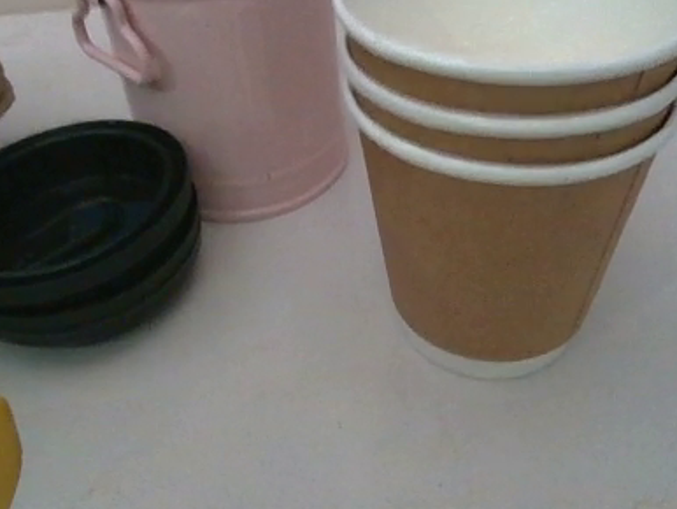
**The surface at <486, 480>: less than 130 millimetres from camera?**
nope

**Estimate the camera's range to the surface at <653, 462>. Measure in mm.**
roughly 197 millimetres

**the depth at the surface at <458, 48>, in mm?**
roughly 207 millimetres

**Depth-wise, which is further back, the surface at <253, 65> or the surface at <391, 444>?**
the surface at <253, 65>

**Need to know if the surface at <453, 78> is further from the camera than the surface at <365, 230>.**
nope

